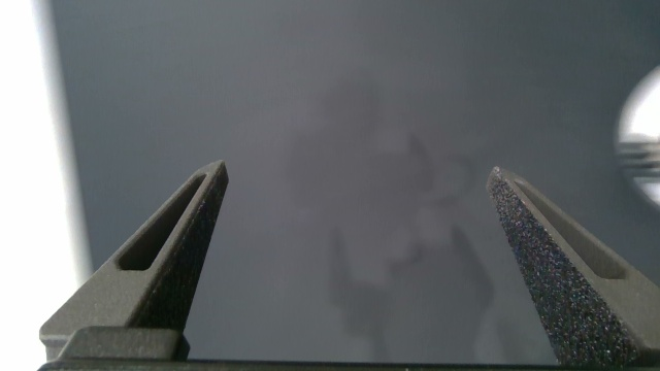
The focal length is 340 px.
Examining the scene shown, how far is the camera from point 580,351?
7.7 cm

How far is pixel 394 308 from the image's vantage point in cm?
28.8

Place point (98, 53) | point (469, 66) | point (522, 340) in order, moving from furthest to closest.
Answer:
point (98, 53) > point (469, 66) > point (522, 340)

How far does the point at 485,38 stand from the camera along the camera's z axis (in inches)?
11.97

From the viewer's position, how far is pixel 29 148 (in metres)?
0.412

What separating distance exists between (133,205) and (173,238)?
0.327 metres

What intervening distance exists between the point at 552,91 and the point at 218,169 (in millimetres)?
294

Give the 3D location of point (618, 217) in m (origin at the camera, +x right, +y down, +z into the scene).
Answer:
(0.226, 0.026, 0.259)

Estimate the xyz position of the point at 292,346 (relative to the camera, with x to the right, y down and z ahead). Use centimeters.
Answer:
(-3.4, 14.7, 30.2)

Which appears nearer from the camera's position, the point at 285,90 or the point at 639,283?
the point at 639,283

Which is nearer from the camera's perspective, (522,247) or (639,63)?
(522,247)

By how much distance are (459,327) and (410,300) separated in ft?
0.142

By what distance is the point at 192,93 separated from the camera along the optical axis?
368mm

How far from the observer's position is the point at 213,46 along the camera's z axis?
1.220 ft

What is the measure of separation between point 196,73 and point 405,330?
13.32 inches

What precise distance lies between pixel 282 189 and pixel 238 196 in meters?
0.047

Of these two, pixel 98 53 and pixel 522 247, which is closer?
pixel 522 247

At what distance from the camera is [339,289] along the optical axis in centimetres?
30.1

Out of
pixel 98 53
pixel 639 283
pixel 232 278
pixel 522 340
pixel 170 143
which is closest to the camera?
pixel 639 283

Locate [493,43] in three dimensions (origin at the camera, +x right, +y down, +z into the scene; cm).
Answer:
(14.9, -12.9, 30.2)

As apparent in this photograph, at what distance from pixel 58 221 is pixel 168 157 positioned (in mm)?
158

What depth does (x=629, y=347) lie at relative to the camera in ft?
0.216

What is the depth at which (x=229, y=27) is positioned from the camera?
1.219 ft
